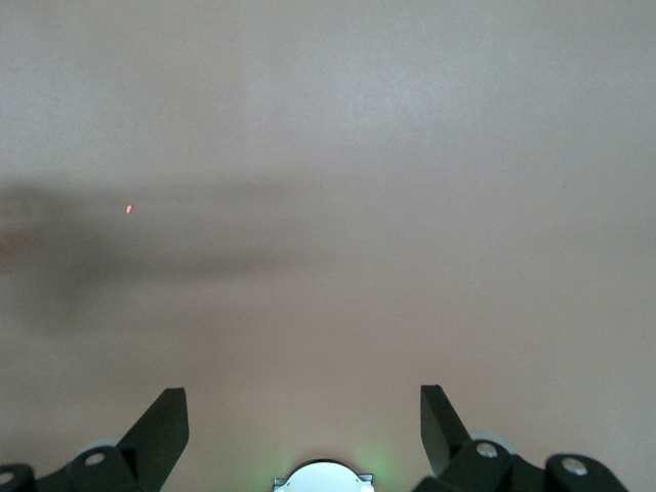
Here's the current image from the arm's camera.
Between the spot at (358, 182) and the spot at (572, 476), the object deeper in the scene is the spot at (358, 182).
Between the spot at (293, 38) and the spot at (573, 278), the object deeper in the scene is the spot at (573, 278).
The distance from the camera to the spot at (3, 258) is fifty-nine centimetres.
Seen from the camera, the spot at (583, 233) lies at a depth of sixty-one centimetres.
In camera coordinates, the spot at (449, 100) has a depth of fifty-five centimetres.
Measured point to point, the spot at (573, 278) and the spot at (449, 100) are thirty-five centimetres apart.
